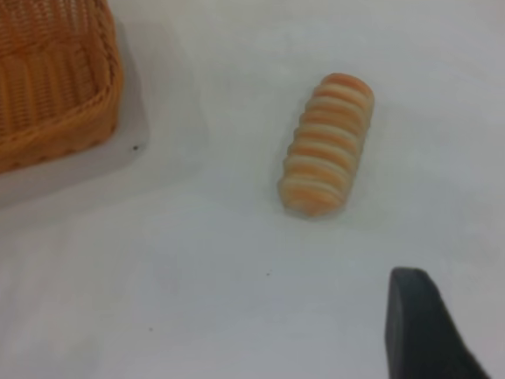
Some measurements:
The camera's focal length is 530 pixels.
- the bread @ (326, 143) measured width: 0.063 meters
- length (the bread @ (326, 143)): 0.140 meters
